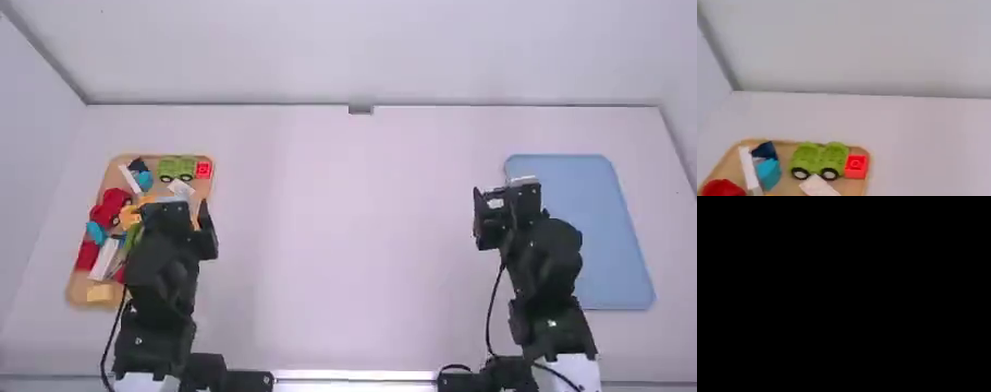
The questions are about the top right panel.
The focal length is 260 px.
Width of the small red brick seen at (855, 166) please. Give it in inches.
1.5 inches

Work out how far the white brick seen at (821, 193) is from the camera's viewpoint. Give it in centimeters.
38.8 centimeters

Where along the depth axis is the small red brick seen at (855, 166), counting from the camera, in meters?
0.420 meters

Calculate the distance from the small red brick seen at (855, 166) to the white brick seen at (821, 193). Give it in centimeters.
6.8 centimeters

